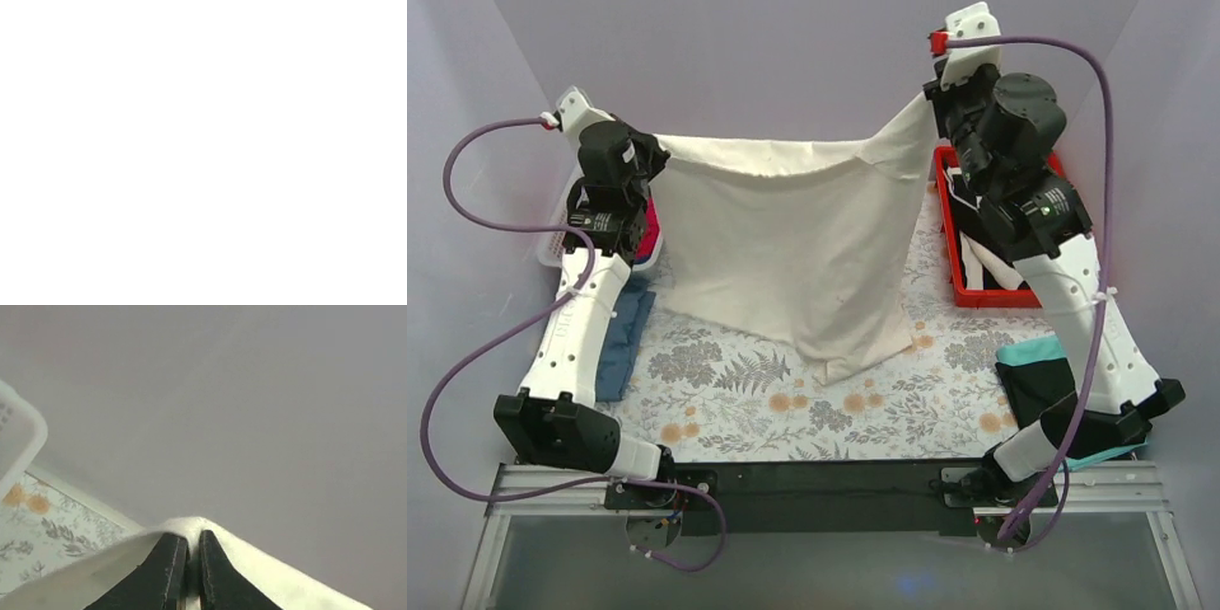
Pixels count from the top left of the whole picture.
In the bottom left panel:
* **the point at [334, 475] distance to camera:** 23 inches.
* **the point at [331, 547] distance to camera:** 26 inches.
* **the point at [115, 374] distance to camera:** 21 inches.
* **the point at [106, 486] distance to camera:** 26 inches.
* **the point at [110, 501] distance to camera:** 26 inches.
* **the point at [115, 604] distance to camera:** 3 inches.
